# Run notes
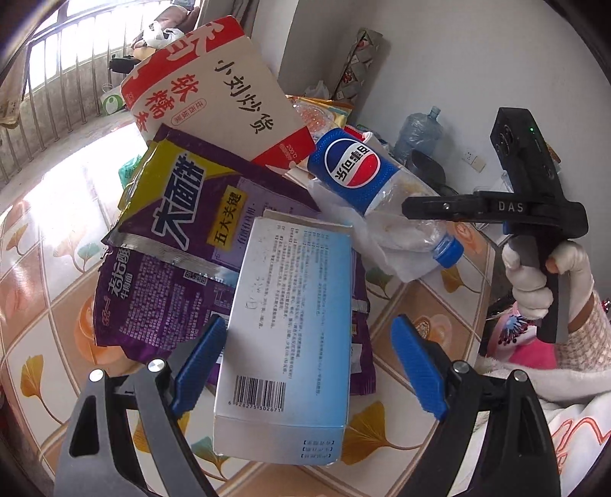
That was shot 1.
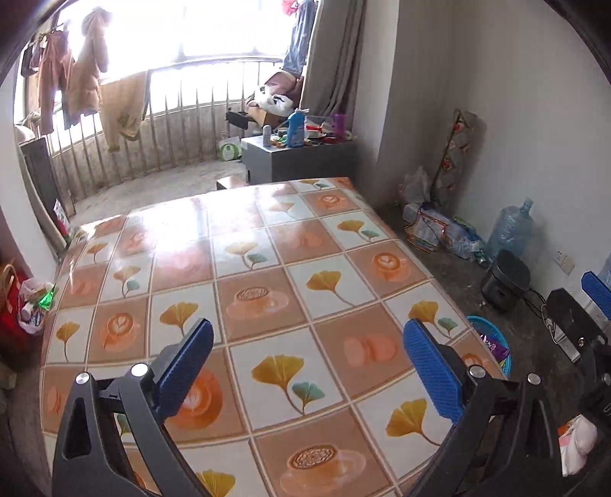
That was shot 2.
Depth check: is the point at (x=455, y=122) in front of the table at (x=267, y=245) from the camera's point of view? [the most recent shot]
no
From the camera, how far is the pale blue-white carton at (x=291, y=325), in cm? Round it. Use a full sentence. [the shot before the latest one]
The distance between the lens and the pale blue-white carton at (x=291, y=325) is 13 cm.
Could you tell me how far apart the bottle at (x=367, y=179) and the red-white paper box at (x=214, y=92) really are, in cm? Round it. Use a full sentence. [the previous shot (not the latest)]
A straight line from the bottle at (x=367, y=179) to the red-white paper box at (x=214, y=92) would be 16 cm long.
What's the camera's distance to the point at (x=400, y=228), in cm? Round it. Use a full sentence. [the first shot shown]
The point at (x=400, y=228) has a depth from the camera of 21 cm.
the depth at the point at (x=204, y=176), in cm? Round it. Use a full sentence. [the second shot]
From where the picture was taken, the point at (x=204, y=176) is about 170 cm away.
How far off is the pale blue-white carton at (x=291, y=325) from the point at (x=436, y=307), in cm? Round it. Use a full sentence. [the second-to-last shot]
Measured point to point, the point at (x=436, y=307) and the pale blue-white carton at (x=291, y=325) are 16 cm apart.
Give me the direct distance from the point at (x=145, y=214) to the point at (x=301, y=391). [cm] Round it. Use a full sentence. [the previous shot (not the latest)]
The segment joining the point at (x=145, y=214) and the point at (x=301, y=391) has a length of 16 cm.
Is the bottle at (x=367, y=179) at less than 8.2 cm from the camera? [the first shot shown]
no
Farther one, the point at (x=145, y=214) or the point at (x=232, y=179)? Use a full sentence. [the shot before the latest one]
Checking the point at (x=145, y=214) against the point at (x=232, y=179), the farther from the camera turns out to be the point at (x=232, y=179).
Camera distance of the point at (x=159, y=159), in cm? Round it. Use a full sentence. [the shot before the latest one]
The depth of the point at (x=159, y=159) is 15 cm.
